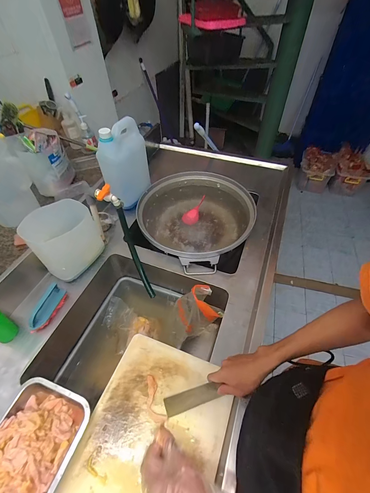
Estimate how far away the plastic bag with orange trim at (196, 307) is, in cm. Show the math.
Edges: (177, 316), (211, 292)
True size ≈ 13.6 cm
Size in pixels = √((211 − 177)² + (316 − 292)²) = 42 px
Focal length ≈ 230 px
Depth = focal length × true size ÷ size in pixels = 230 × 13.6 ÷ 42 = 74.5 cm
